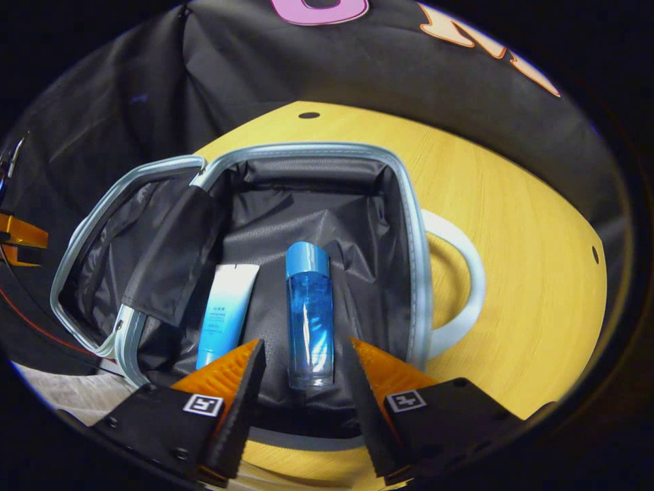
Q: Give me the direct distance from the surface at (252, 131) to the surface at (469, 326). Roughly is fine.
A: Roughly 59 cm.
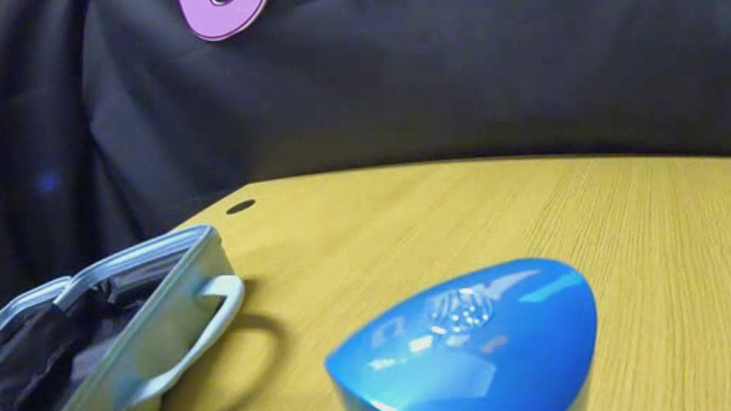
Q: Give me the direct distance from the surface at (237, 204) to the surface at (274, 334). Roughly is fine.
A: Roughly 54 cm.
